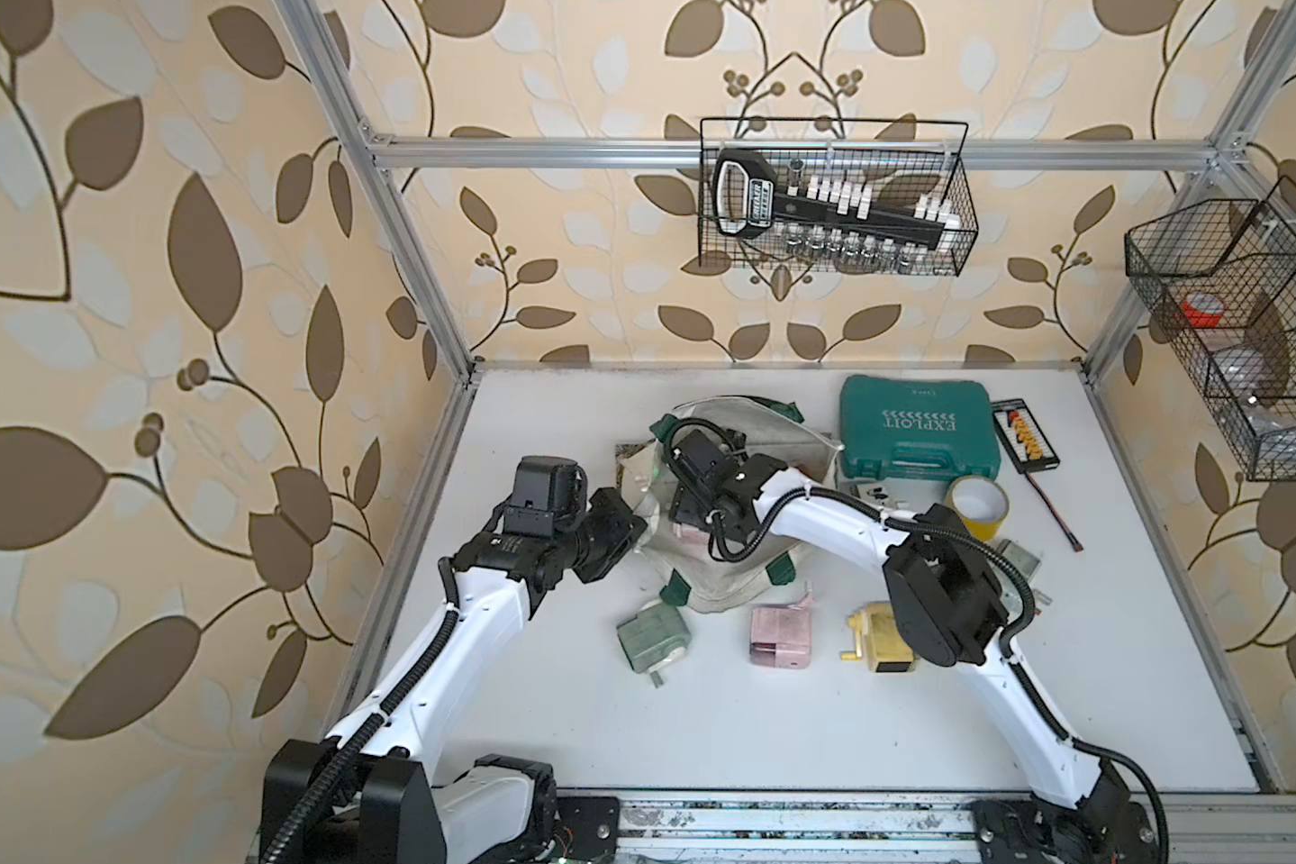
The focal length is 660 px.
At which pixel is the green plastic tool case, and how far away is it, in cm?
(899, 429), 106.7 cm
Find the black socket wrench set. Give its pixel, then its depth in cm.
(804, 216), 86.9 cm
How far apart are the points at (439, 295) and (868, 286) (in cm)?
73.2
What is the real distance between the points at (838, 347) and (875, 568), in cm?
68.4
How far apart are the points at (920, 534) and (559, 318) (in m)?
0.797
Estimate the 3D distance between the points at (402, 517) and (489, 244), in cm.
46.4
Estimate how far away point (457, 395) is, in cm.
125.2
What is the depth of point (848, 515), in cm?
65.0
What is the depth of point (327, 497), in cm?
88.3
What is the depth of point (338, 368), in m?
0.909
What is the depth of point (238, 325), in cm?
71.6
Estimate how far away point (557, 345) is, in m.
1.228
